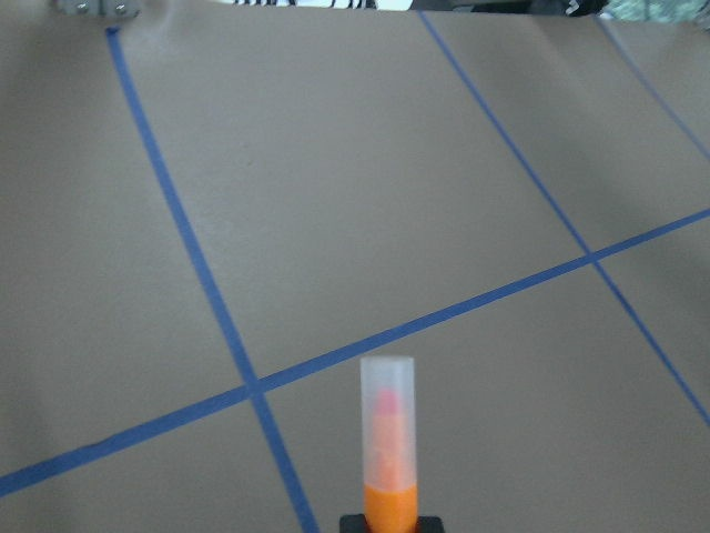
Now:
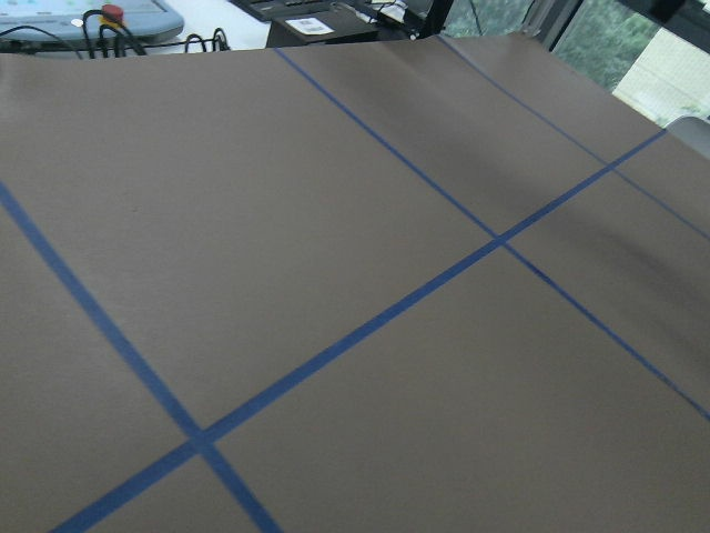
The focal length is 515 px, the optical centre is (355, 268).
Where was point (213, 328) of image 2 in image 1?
[289, 289]
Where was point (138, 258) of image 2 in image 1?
[240, 210]
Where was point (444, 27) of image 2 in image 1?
[607, 3]
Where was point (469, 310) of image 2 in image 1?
[536, 327]
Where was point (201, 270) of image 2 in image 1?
[291, 233]
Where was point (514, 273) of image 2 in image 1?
[596, 299]
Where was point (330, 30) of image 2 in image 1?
out of view
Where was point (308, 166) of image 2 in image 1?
[417, 145]
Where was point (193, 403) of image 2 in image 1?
[256, 353]
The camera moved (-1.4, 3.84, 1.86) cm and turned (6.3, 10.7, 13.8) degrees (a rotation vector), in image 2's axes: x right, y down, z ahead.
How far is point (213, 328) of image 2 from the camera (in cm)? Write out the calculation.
In image 1: (289, 289)
Lens distortion: small
Corrected for the turn = (289, 289) rotated by (-6.3, -10.7, -13.8) degrees = (202, 376)
Shift in y = 376 - 328 = 48 px
Pixels from centre = 376 - 268 = 108 px
Depth = (focal length * move down - pixels from centre * move ahead) / shift = (515 * 3.84 - 108 * 1.86) / 48 = (1977.6 - 200.88) / 48 = 1776.72 / 48 = 37.0 cm
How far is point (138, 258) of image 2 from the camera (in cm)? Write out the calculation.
In image 1: (240, 210)
Lens distortion: small
Corrected for the turn = (240, 210) rotated by (-6.3, -10.7, -13.8) degrees = (130, 307)
Shift in y = 307 - 258 = 49 px
Pixels from centre = 307 - 268 = 39 px
Depth = (focal length * move down - pixels from centre * move ahead) / shift = (515 * 3.84 - 39 * 1.86) / 49 = (1977.6 - 72.54) / 49 = 1905.06 / 49 = 38.9 cm
